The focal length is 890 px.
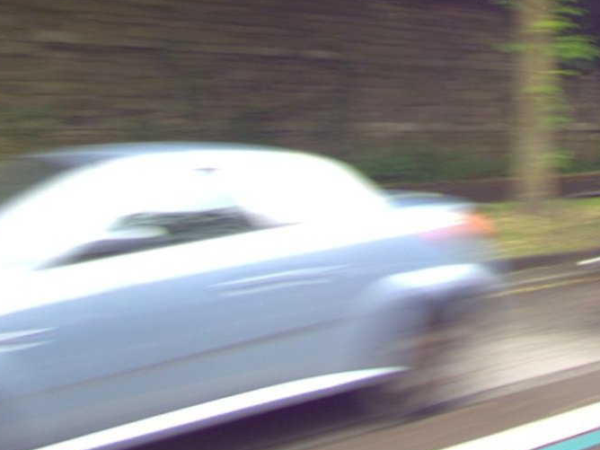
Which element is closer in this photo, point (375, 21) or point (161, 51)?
point (161, 51)

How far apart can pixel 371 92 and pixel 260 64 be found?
2.04 m

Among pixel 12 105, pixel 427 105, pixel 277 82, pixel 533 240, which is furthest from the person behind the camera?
pixel 427 105

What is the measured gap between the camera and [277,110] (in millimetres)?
13883

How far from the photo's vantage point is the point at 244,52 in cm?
1365

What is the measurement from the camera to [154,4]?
13.0 m

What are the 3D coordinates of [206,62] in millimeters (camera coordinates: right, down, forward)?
(-1336, -2295, 13331)

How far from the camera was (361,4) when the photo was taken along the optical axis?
47.9 ft

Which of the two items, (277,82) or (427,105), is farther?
(427,105)

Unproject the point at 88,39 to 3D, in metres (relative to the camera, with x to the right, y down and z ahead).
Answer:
(-2.80, -2.42, 12.55)

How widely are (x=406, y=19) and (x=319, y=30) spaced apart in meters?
1.76

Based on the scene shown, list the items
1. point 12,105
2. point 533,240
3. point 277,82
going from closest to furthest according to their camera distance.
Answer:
point 533,240 < point 12,105 < point 277,82

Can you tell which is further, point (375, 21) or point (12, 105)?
point (375, 21)

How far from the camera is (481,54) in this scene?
15891 mm

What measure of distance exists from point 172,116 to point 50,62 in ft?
5.70

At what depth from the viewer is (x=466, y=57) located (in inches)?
620

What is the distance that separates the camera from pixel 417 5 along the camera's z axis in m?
15.2

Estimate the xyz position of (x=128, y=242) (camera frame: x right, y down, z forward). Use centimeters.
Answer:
(-90, 7, 516)

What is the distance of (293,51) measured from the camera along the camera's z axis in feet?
45.9

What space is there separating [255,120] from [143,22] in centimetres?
213

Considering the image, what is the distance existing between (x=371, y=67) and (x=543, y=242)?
269 inches

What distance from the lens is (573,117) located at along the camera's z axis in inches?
671

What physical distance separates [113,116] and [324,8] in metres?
3.79
